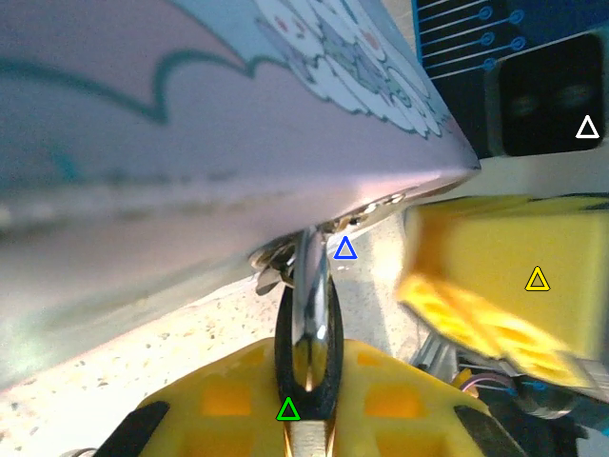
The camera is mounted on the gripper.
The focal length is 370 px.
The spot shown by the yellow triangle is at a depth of 3 inches.
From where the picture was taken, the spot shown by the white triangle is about 5 inches away.
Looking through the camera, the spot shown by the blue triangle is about 12 inches away.
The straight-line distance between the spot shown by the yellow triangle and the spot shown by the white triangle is 4 inches.
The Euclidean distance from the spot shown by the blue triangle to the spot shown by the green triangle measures 10 inches.
